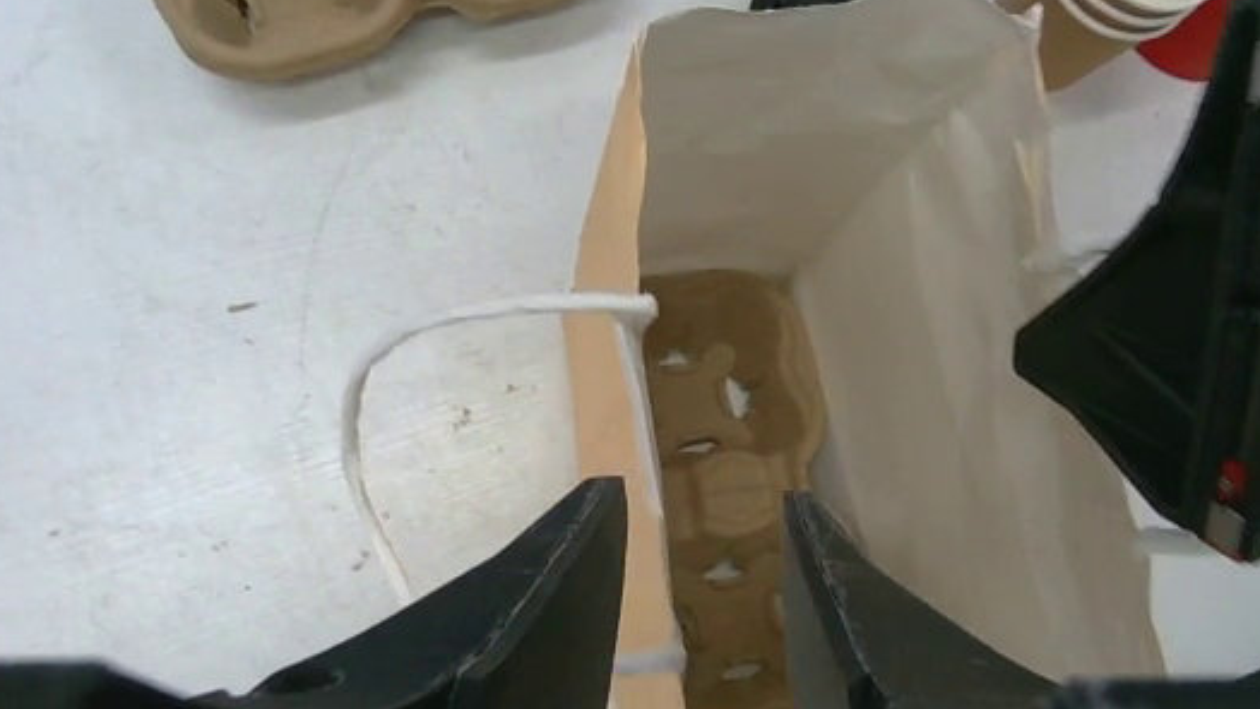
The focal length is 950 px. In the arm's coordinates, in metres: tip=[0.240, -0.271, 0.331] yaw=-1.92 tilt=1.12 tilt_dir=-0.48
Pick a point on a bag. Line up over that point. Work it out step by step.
Bag: at (845, 155)
Spot straight below the gripper: (559, 568)
Offset right in the image: about 0.078 m
Offset up in the image: about 0.135 m
Image right, in the arm's axes = (cos(yaw), sin(yaw)) = (cos(-1.92), sin(-1.92)) = (-0.342, -0.940)
Image up, in the arm's axes = (-sin(yaw), cos(yaw)) = (0.940, -0.342)
Move = offset right * image right + offset up * image up = 0.078 * (-0.342, -0.940) + 0.135 * (0.940, -0.342) = (0.100, -0.119) m
Goal = tip + move = (0.240, -0.271) + (0.100, -0.119) = (0.340, -0.390) m
Distance to move = sqrt(0.100^2 + (-0.119)^2) = 0.155 m
Lined up to begin with (within 0.02 m)? 0.155 >= 0.02, so no
